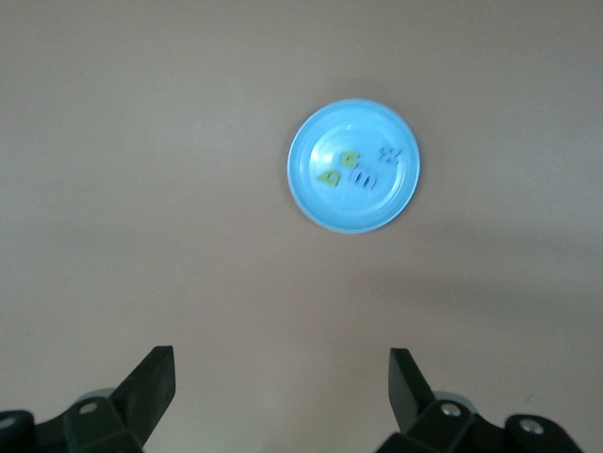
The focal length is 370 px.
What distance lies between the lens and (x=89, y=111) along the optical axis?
61.8 centimetres

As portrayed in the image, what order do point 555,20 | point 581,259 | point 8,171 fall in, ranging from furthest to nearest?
point 8,171
point 581,259
point 555,20

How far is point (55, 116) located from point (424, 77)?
2.029 feet

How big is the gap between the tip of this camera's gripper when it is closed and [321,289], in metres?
0.454

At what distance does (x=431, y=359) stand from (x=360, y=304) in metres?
0.150

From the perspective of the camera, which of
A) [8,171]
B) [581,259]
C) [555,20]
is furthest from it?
[8,171]

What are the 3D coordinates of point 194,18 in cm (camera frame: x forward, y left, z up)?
(57.6, 17.5, 33.7)

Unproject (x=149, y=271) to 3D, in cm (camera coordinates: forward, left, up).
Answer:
(64.8, 27.6, -7.2)

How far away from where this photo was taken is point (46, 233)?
26.01 inches

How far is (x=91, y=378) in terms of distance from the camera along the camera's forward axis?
0.694 meters

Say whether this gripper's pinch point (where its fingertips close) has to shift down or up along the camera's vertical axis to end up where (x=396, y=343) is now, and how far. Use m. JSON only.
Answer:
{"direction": "down", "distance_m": 0.128}

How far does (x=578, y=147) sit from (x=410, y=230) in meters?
0.270

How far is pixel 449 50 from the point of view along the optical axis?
53.8cm

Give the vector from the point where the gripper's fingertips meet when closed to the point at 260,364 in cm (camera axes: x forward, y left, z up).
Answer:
(48.4, 6.8, -17.6)

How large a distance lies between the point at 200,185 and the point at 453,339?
493 millimetres

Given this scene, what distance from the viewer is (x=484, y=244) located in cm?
57.3

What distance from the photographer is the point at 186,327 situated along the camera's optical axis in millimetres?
656

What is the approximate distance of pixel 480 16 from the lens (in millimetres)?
527

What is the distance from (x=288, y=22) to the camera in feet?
1.838

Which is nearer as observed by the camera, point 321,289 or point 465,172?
point 465,172

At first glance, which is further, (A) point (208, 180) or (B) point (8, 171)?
(B) point (8, 171)

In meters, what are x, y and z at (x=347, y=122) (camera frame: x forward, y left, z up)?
(0.563, -0.066, 0.167)

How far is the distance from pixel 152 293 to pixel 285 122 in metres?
0.381

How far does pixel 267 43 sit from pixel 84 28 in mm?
310

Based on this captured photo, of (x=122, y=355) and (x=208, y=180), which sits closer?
(x=208, y=180)

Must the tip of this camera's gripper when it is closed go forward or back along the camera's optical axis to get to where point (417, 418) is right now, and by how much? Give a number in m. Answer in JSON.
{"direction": "back", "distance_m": 0.053}

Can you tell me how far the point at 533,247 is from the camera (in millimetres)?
565
